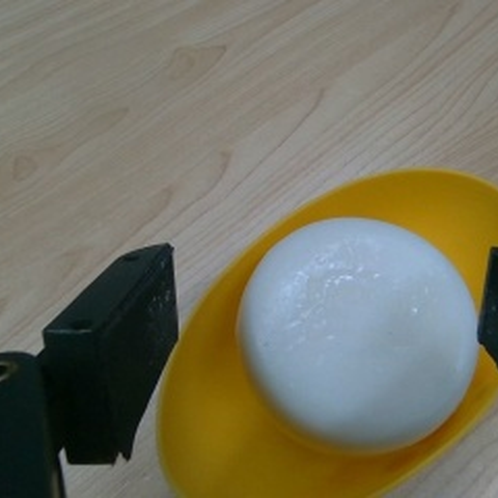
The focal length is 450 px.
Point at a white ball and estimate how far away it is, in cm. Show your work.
Position in the image: (357, 330)
Endpoints: (252, 278), (468, 385)
Apparent span = sqrt((468 - 252)**2 + (385 - 278)**2) = 241 px
Actual span ~ 6.0 cm
Depth = focal length * actual span / apparent span = 450 * 6.0 / 241 = 11.2 cm
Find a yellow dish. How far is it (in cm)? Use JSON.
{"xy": [208, 413], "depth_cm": 12.4}
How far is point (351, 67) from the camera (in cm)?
24.8
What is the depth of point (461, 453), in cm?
15.9
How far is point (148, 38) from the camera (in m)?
0.26
